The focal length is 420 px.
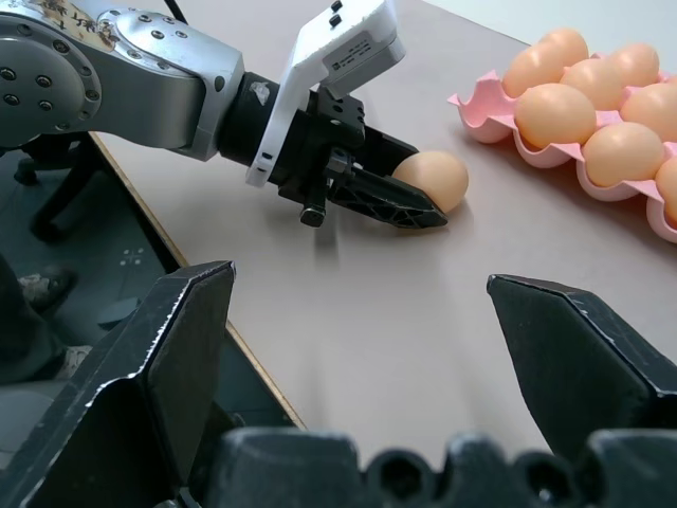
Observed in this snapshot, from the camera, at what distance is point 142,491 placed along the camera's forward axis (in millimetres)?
62

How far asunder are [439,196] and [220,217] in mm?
136

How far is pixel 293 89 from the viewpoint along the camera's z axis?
0.20 metres

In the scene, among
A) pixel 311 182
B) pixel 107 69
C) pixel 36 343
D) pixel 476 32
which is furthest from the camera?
pixel 36 343

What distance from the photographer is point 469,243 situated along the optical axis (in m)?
0.25

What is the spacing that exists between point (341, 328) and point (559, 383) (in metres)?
0.15

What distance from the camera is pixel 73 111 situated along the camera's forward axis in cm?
18.8

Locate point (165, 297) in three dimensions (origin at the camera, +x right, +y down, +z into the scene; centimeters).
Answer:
(-2.9, 0.8, 7.1)

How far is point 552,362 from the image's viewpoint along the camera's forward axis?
0.08 metres

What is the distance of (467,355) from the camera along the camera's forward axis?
0.20m

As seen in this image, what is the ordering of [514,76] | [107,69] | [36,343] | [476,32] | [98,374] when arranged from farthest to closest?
1. [36,343]
2. [476,32]
3. [514,76]
4. [107,69]
5. [98,374]

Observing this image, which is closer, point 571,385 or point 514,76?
point 571,385

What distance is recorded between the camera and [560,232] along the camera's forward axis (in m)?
0.25

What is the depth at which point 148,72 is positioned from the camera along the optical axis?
184mm

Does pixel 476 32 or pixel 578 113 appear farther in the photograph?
pixel 476 32

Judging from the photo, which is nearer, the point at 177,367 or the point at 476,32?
the point at 177,367

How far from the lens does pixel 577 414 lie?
7.1cm

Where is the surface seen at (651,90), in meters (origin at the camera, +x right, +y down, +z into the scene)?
(0.199, -0.101, 0.259)

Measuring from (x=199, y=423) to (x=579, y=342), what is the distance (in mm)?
68

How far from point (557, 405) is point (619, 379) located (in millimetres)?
18

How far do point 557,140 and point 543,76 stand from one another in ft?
0.23

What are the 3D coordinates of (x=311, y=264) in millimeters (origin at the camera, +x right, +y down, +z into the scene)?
(-13, 7, 243)

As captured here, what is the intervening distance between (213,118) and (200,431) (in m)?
0.17
